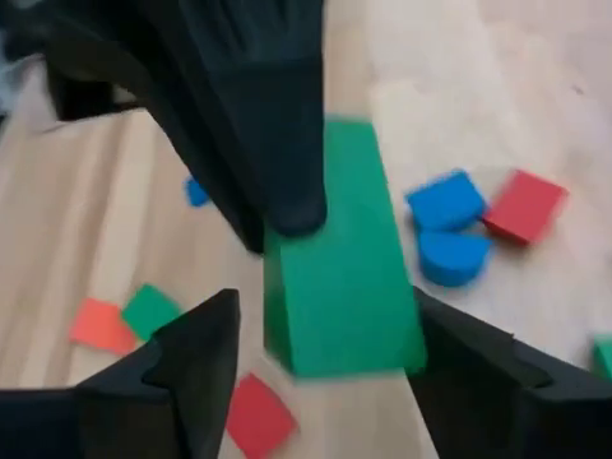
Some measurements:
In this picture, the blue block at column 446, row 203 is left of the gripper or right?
right
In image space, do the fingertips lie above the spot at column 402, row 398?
yes
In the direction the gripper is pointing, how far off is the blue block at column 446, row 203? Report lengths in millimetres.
135 mm
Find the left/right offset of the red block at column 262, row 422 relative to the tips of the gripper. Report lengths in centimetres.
2.3 cm to the left
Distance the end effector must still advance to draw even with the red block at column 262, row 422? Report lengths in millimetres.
74 mm
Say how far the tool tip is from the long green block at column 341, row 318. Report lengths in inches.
1.1 in
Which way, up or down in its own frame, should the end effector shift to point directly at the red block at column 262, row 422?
down
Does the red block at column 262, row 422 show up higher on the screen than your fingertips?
no
